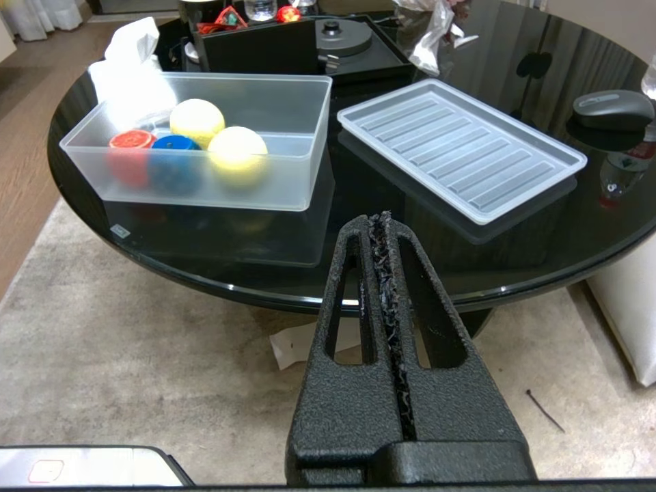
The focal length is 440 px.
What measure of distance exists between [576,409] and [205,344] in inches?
25.80

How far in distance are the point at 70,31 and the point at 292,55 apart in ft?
6.438

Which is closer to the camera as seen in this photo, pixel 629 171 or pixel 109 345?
pixel 629 171

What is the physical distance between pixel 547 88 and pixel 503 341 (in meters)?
0.444

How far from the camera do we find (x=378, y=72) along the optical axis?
66.6cm

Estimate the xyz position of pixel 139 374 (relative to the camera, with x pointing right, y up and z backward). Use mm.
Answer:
(-336, -228, -800)

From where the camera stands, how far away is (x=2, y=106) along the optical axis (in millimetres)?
1563

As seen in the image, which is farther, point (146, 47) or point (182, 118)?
point (146, 47)

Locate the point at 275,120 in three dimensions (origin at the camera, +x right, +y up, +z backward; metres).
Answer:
(-0.066, 0.158, -0.562)

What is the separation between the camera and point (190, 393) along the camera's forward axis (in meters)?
0.772

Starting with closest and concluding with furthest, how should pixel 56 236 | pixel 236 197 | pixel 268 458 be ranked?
pixel 236 197 → pixel 268 458 → pixel 56 236

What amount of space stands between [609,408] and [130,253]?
76.5 cm

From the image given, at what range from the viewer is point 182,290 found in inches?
36.88

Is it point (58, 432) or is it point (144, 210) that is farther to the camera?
point (58, 432)

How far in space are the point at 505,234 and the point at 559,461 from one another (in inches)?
17.80

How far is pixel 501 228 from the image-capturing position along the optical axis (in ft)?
1.453

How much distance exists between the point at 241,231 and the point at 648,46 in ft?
3.837

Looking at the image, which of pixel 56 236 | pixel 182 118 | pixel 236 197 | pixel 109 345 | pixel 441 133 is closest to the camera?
pixel 236 197

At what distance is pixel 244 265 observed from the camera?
1.375 feet

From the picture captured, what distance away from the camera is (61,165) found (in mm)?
550

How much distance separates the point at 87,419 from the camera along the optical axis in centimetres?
74.6

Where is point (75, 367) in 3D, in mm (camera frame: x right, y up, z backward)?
(-460, -222, -815)

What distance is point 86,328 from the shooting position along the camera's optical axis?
0.877 meters
